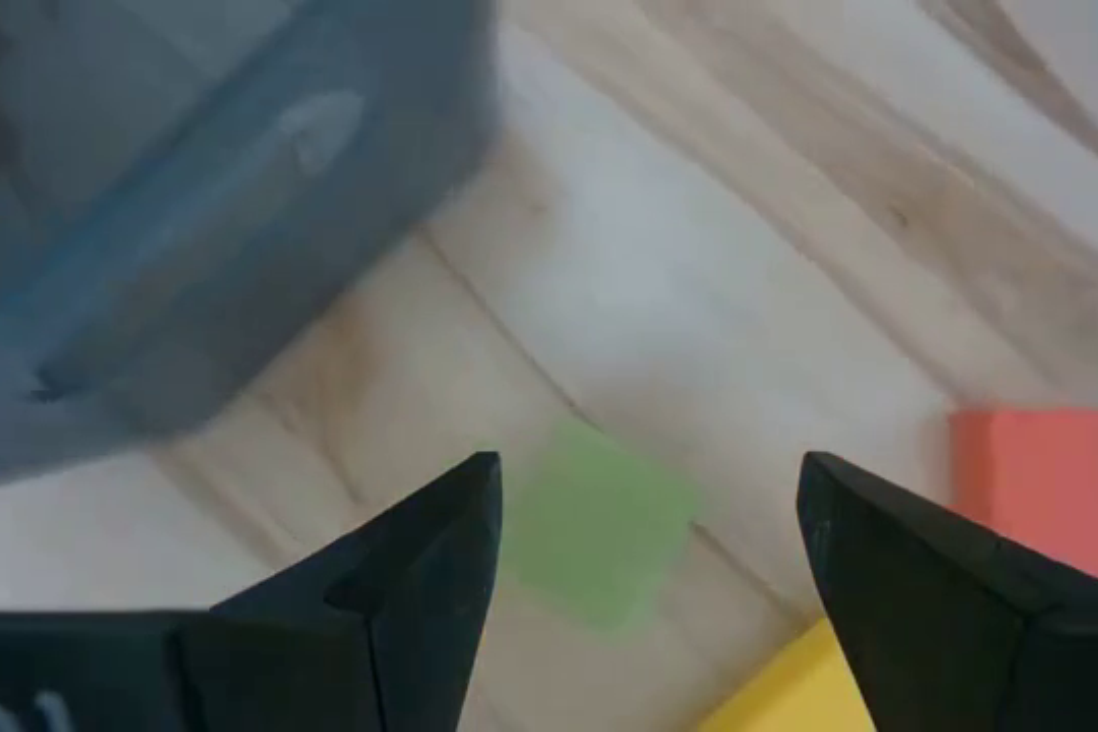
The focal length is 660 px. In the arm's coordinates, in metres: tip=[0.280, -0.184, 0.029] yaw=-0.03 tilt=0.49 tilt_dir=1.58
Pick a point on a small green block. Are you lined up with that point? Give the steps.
Small green block: at (596, 525)
Spot straight below the gripper: (643, 474)
Offset right in the image ≈ -0.011 m
Offset up in the image ≈ -0.011 m
Image right, in the arm's axes = (cos(yaw), sin(yaw)) = (cos(-0.03), sin(-0.03)) = (1.000, -0.030)
Image up, in the arm's axes = (-sin(yaw), cos(yaw)) = (0.030, 1.000)
Move = offset right × image right + offset up × image up = -0.011 × (1.000, -0.030) + (-0.011) × (0.030, 1.000) = (-0.011, -0.011) m
Target = tip + move = (0.280, -0.184) + (-0.011, -0.011) = (0.269, -0.195) m
Length of the move = √((-0.011)² + (-0.011)²) = 0.016 m
Lined up (within 0.02 m)? 0.016 < 0.02, so yes
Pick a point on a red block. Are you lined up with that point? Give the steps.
Red block: at (1044, 491)
Spot straight below the gripper: (643, 474)
Offset right in the image ≈ 0.080 m
Offset up in the image ≈ -0.004 m
Image right, in the arm's axes = (cos(yaw), sin(yaw)) = (cos(-0.03), sin(-0.03)) = (1.000, -0.030)
Image up, in the arm's axes = (-sin(yaw), cos(yaw)) = (0.030, 1.000)
Move = offset right × image right + offset up × image up = 0.080 × (1.000, -0.030) + (-0.004) × (0.030, 1.000) = (0.080, -0.006) m
Target = tip + move = (0.280, -0.184) + (0.080, -0.006) = (0.360, -0.190) m
Length of the move = √(0.080² + (-0.006)²) = 0.080 m
Lined up (within 0.02 m)? 0.080 ≥ 0.02, so no
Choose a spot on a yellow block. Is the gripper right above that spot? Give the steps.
Yellow block: at (812, 686)
Spot straight below the gripper: (643, 474)
Offset right in the image ≈ 0.032 m
Offset up in the image ≈ -0.042 m
Image right, in the arm's axes = (cos(yaw), sin(yaw)) = (cos(-0.03), sin(-0.03)) = (1.000, -0.030)
Image up, in the arm's axes = (-sin(yaw), cos(yaw)) = (0.030, 1.000)
Move = offset right × image right + offset up × image up = 0.032 × (1.000, -0.030) + (-0.042) × (0.030, 1.000) = (0.031, -0.043) m
Target = tip + move = (0.280, -0.184) + (0.031, -0.043) = (0.311, -0.227) m
Length of the move = √(0.031² + (-0.043)²) = 0.053 m
Lined up (within 0.02 m)? 0.053 ≥ 0.02, so no
